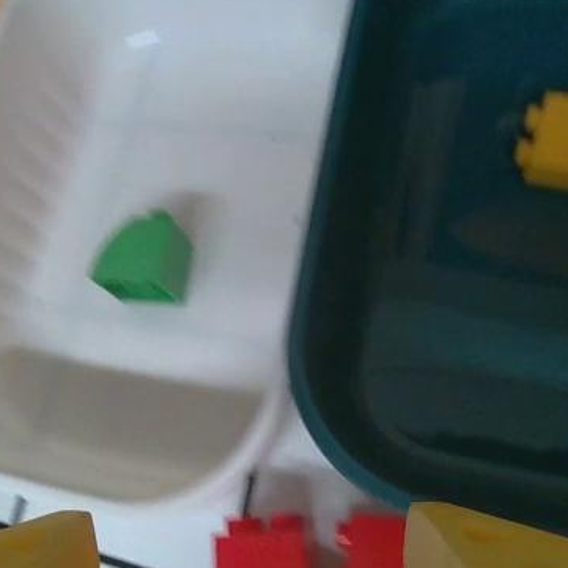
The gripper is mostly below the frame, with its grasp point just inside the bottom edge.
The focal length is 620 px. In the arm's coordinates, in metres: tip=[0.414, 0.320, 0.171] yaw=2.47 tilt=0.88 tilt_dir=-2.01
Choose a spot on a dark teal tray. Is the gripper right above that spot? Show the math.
Dark teal tray: pixel (361, 402)
Where the gripper would land: (347, 553)
Gap right in the picture ~ 0.007 m
Gap up in the picture ~ 0.054 m
Picture right, in the arm's axes = (cos(yaw), sin(yaw)) = (cos(2.47), sin(2.47)) = (-0.783, 0.622)
Picture up, in the arm's axes = (-sin(yaw), cos(yaw)) = (-0.622, -0.783)
Move = gap right * picture right + gap up * picture up = 0.007 * (-0.783, 0.622) + 0.054 * (-0.622, -0.783) = (-0.039, -0.038) m
New position = tip + move = (0.414, 0.320) + (-0.039, -0.038) = (0.375, 0.282) m
Distance to move = sqrt((-0.039)**2 + (-0.038)**2) = 0.054 m
Lined up (within 0.02 m)? 0.054 >= 0.02, so no
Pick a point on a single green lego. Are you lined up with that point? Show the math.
Single green lego: pixel (143, 257)
Where the gripper would land: (347, 553)
Gap right in the picture ~ -0.072 m
Gap up in the picture ~ 0.114 m
Picture right, in the arm's axes = (cos(yaw), sin(yaw)) = (cos(2.47), sin(2.47)) = (-0.783, 0.622)
Picture up, in the arm's axes = (-sin(yaw), cos(yaw)) = (-0.622, -0.783)
Move = gap right * picture right + gap up * picture up = -0.072 * (-0.783, 0.622) + 0.114 * (-0.622, -0.783) = (-0.015, -0.134) m
New position = tip + move = (0.414, 0.320) + (-0.015, -0.134) = (0.399, 0.186) m
Distance to move = sqrt((-0.015)**2 + (-0.134)**2) = 0.135 m
Lined up (within 0.02 m)? 0.135 >= 0.02, so no
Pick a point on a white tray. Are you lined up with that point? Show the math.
White tray: pixel (30, 383)
Where the gripper would land: (347, 553)
Gap right in the picture ~ -0.142 m
Gap up in the picture ~ 0.075 m
Picture right, in the arm's axes = (cos(yaw), sin(yaw)) = (cos(2.47), sin(2.47)) = (-0.783, 0.622)
Picture up, in the arm's axes = (-sin(yaw), cos(yaw)) = (-0.622, -0.783)
Move = gap right * picture right + gap up * picture up = -0.142 * (-0.783, 0.622) + 0.075 * (-0.622, -0.783) = (0.065, -0.147) m
New position = tip + move = (0.414, 0.320) + (0.065, -0.147) = (0.479, 0.173) m
Distance to move = sqrt(0.065**2 + (-0.147)**2) = 0.161 m
Lined up (within 0.02 m)? 0.161 >= 0.02, so no
